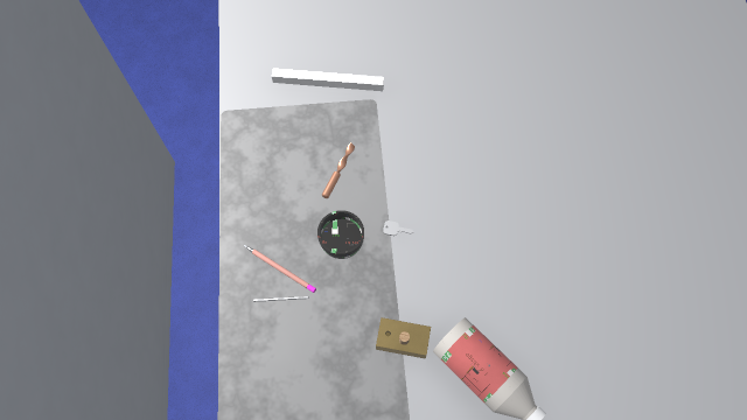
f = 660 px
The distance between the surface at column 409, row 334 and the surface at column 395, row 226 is 0.180 meters.
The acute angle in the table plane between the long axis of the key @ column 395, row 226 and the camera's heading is 77 deg.
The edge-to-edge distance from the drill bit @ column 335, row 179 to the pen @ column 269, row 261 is 0.127 meters.
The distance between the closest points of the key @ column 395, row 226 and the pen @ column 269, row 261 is 0.133 meters.
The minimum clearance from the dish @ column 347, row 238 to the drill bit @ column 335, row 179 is 0.036 meters.
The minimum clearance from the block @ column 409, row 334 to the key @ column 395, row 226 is 0.134 meters.
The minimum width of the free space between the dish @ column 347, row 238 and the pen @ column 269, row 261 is 0.052 meters.
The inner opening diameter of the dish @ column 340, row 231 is 0.063 meters.
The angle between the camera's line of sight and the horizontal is 66 deg.
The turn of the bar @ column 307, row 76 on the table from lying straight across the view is 6 deg.
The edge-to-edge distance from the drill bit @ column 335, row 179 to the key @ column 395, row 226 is 0.096 meters.
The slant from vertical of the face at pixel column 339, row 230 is 90 deg.
